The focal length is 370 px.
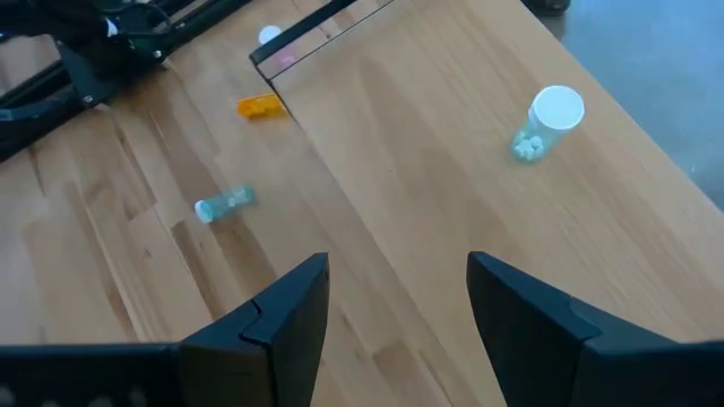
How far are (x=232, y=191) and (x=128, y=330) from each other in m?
0.197

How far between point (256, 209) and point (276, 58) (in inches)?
7.47

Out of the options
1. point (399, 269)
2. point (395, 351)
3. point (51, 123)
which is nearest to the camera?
point (399, 269)

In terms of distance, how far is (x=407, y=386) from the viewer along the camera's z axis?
36.7 cm

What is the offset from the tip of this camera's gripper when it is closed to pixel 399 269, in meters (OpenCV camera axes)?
(0.010, 0.026, 0.140)

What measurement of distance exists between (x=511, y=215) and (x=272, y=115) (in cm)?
31.7

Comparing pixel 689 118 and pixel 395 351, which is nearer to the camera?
pixel 395 351

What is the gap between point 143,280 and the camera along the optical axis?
1.395 feet

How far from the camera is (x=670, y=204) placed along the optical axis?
0.236m

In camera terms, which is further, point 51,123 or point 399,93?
point 51,123

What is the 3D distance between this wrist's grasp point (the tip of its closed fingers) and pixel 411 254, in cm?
14.3

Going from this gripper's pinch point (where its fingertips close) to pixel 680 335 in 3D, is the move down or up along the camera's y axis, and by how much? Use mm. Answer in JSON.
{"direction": "down", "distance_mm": 61}

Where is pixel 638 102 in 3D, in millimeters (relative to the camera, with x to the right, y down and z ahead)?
(920, -347, 1239)

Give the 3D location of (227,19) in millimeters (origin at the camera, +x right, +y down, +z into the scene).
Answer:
(-190, -247, 487)

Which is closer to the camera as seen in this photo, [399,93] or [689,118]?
[399,93]

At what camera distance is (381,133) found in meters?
0.270

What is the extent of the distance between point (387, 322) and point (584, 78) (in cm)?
28.1

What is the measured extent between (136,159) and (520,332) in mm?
511

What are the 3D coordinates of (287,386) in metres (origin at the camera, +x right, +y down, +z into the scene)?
(-0.015, 0.033, 0.066)

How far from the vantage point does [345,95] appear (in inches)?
11.00

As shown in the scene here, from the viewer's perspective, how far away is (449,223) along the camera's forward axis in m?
0.251

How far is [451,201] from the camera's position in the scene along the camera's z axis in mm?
253

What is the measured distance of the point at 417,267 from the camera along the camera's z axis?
248mm

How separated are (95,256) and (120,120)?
6.96 inches

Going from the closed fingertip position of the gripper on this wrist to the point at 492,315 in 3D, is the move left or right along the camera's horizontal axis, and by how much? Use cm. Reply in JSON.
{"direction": "right", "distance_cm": 2.0}

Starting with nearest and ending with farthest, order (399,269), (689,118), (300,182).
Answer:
(399,269) < (300,182) < (689,118)

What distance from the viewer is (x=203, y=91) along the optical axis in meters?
0.469
